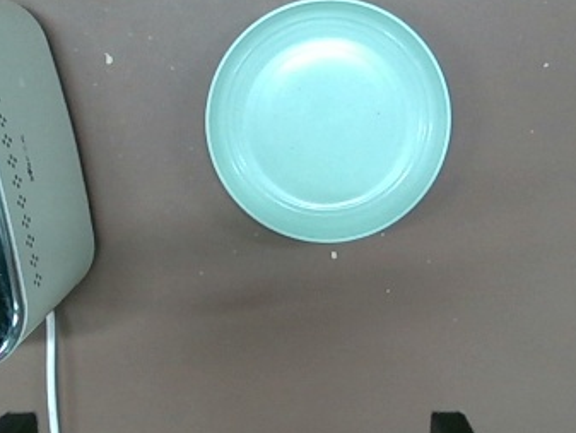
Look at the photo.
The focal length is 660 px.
The range from the camera to the spot at (510, 168) is 565 millimetres.
The spot at (193, 279) lies at roughly 585 millimetres from the camera.
Depth comparison of the spot at (404, 65) and the spot at (2, 312): the farther is the spot at (404, 65).
